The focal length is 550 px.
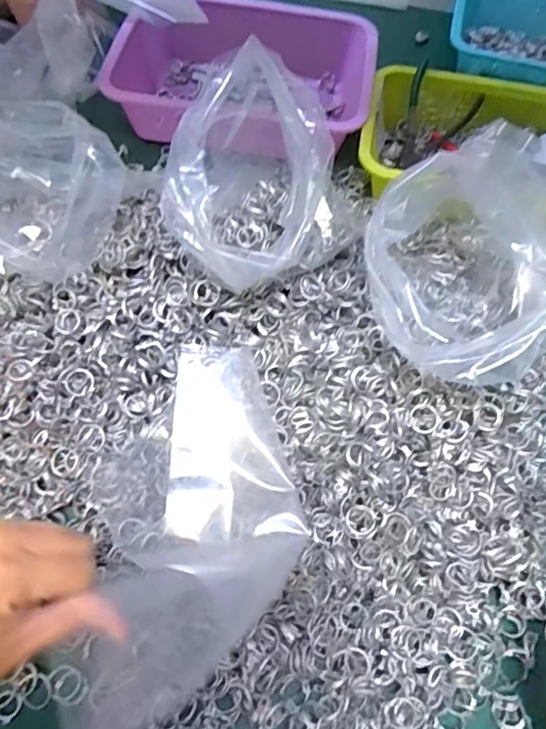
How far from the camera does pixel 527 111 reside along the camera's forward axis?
0.672 m

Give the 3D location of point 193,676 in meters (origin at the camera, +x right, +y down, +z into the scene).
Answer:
(-0.054, 0.214, 0.379)

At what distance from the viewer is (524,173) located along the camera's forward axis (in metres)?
0.630

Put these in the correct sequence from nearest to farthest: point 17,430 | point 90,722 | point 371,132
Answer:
point 90,722
point 17,430
point 371,132

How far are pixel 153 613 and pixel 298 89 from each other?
15.43 inches

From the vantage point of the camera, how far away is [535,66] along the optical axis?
72.2cm

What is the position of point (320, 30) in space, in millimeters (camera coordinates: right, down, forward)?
(60, -421, 697)

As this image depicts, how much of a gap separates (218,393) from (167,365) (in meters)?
0.048

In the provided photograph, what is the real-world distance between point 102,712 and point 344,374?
29.4cm

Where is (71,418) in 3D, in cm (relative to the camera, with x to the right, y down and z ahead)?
(-16.0, 4.3, 44.0)

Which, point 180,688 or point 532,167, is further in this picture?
point 532,167

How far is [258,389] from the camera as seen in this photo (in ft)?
1.415

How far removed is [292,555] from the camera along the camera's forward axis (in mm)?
406

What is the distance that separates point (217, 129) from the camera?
1.371 ft

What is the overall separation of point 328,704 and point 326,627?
50mm

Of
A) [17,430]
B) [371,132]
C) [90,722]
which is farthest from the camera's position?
[371,132]

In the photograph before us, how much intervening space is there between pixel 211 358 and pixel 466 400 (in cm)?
20.5

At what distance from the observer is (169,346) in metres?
0.443

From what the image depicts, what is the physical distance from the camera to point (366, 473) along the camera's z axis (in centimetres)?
43.0

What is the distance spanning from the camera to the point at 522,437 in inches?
17.20

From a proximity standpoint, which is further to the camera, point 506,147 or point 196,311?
point 506,147

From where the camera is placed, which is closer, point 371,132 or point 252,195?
point 252,195

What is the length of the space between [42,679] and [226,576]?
14.0 centimetres
